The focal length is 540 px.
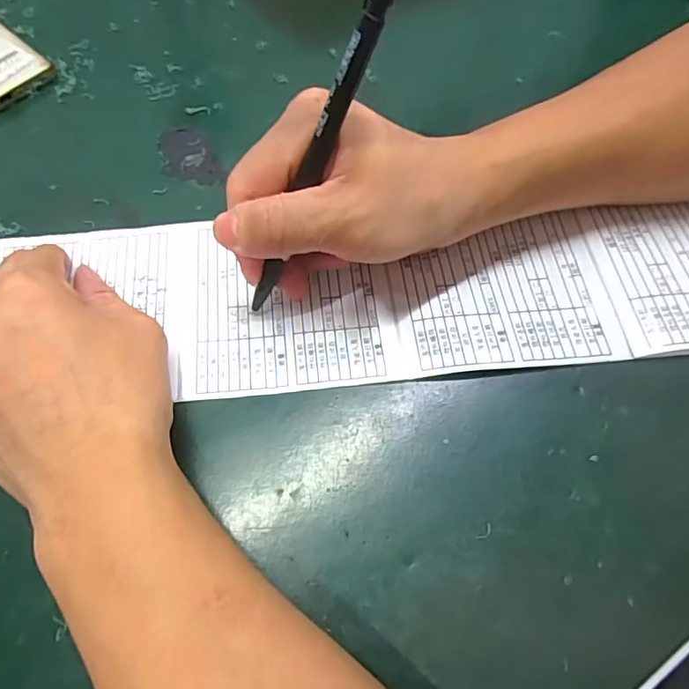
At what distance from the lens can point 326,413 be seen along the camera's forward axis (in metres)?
0.235

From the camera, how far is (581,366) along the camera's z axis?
0.247m

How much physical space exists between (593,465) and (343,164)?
158 millimetres

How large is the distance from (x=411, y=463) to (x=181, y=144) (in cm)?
22.2

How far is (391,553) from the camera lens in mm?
208

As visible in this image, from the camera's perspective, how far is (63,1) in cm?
37.0

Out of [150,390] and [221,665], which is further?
[150,390]

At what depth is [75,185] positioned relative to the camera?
0.294 m

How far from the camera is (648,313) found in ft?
0.841

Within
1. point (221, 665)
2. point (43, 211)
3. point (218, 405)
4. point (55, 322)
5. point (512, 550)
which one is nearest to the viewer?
point (221, 665)

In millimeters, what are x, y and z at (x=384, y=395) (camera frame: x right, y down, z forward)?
(17, 23, 239)

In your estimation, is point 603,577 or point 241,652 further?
point 603,577

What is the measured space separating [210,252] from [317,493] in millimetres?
136

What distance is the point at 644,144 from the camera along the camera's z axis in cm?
24.7

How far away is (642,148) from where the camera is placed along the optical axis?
248 mm

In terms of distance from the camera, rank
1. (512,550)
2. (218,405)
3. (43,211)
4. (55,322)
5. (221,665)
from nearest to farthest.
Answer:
(221,665) → (55,322) → (512,550) → (218,405) → (43,211)

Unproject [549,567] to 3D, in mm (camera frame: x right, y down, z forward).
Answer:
(77, 85, 207)

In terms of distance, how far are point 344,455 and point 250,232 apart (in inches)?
3.92

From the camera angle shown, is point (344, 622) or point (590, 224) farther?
point (590, 224)

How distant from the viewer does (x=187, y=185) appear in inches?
11.63

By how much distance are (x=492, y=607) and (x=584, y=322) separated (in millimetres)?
134

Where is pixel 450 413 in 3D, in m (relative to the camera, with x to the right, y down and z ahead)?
(0.045, 0.031, 0.236)

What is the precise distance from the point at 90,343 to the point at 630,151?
24.1 centimetres
